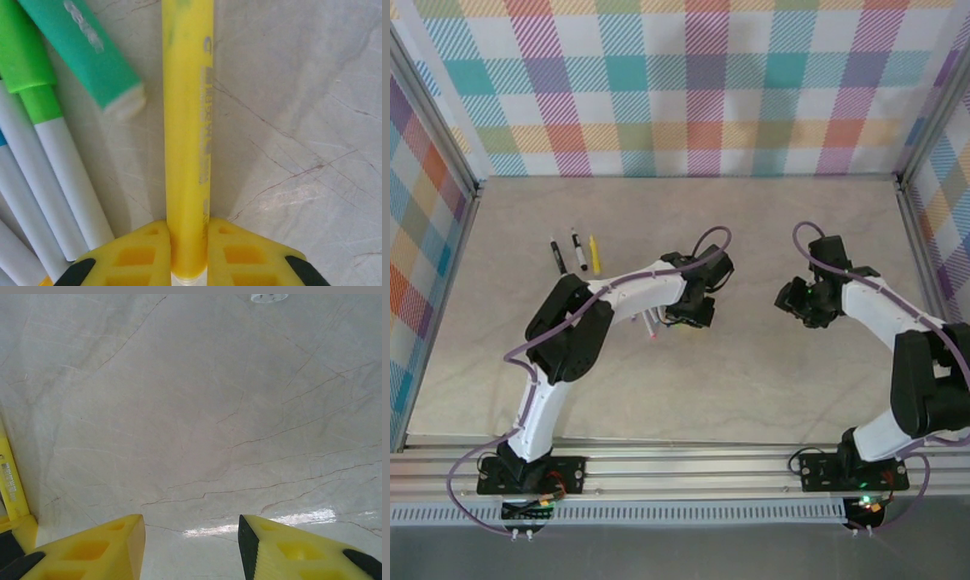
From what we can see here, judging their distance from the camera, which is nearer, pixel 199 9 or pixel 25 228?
pixel 199 9

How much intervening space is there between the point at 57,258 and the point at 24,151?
0.141 feet

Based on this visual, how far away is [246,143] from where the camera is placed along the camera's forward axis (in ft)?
0.28

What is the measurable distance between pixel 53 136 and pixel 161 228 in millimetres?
48

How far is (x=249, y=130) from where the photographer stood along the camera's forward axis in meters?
0.08

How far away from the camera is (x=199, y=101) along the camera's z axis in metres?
0.07

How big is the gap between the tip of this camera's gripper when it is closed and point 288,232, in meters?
0.04

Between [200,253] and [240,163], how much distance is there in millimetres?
35

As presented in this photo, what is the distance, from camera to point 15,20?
0.07 meters

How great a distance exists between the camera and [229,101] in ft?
0.27

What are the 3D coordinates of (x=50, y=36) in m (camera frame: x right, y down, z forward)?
(-0.040, -0.031, 0.068)

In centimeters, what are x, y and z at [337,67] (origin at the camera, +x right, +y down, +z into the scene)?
(5.0, -2.6, 7.8)

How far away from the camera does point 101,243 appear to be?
8.6 cm

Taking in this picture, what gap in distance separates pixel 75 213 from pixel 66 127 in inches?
1.20

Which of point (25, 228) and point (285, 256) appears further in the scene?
point (25, 228)

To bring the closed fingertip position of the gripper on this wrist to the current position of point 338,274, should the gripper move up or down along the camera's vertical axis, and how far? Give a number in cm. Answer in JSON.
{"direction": "down", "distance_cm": 2.0}

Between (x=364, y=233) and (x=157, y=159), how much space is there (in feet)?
0.29

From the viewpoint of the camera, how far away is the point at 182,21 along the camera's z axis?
0.06m

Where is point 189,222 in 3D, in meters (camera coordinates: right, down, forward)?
(0.001, 0.026, 0.078)

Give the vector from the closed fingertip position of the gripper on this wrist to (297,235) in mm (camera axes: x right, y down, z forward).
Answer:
(44, 2, 1)

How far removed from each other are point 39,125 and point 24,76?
15 millimetres

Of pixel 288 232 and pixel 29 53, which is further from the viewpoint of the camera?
pixel 288 232

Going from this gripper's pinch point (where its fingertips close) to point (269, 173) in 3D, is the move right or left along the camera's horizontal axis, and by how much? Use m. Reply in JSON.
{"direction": "right", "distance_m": 0.030}

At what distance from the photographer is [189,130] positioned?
2.79 inches

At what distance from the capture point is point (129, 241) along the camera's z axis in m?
0.07
